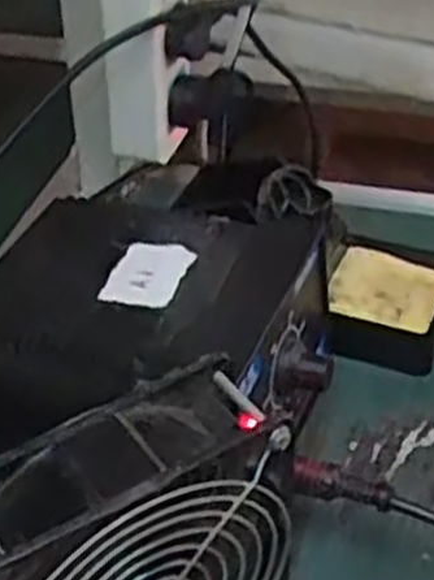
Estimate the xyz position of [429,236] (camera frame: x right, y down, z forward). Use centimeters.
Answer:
(12.7, -3.2, 60.4)

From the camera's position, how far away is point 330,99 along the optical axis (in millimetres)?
771

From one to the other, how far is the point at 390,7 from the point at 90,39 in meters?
0.244

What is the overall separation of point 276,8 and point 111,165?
0.691 ft

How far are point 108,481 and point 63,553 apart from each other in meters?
0.026

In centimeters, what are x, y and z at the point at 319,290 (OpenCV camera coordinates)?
(4.8, 0.0, 46.9)

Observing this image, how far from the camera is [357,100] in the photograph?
0.759 m

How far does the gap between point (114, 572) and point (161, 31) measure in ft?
1.058

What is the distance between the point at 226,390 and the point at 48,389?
114 millimetres

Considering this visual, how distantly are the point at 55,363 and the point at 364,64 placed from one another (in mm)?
399

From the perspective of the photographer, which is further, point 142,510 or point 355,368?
point 355,368

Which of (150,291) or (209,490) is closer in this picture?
(209,490)

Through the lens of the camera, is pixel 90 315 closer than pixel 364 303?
Yes

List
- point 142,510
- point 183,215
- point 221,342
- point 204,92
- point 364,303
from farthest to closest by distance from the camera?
point 204,92, point 364,303, point 183,215, point 221,342, point 142,510

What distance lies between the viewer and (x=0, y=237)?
0.688m

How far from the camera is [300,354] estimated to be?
42.1 centimetres

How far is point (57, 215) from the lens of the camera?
47.5 centimetres

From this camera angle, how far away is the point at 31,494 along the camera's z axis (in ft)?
0.985

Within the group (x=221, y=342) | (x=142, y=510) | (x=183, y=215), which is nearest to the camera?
(x=142, y=510)

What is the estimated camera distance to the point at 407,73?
70.5 centimetres

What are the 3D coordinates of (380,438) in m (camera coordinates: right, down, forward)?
(0.075, 0.069, 0.461)

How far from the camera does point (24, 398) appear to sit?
1.402 ft

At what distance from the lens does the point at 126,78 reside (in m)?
0.542
